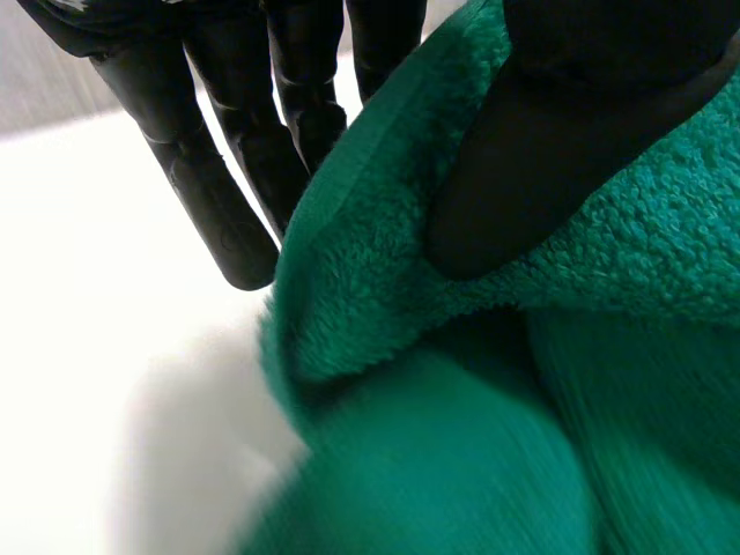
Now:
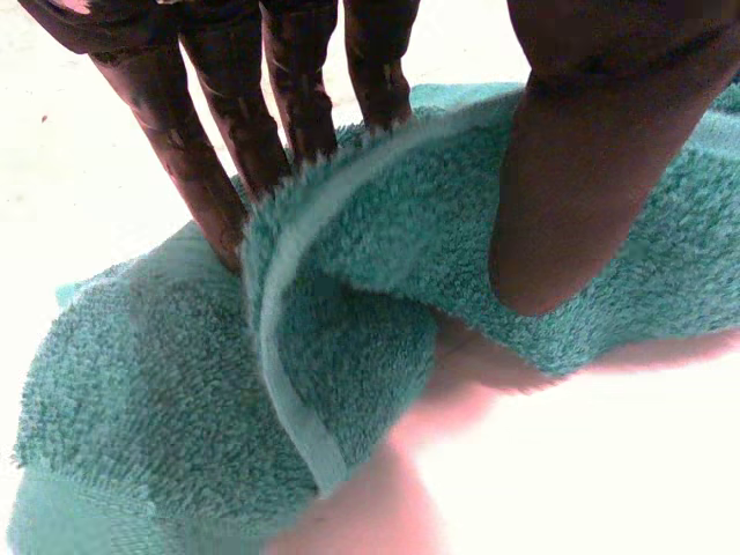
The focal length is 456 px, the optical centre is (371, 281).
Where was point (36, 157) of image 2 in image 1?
out of view
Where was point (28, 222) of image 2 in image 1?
out of view
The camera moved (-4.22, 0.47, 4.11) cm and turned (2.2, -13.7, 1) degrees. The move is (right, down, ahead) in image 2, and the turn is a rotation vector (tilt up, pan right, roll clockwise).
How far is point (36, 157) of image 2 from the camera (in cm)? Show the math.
In image 1: out of view, so can't triangulate
Estimated depth ~ 52.0 cm
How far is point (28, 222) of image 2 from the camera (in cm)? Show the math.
In image 1: out of view, so can't triangulate
Estimated depth ~ 53.4 cm
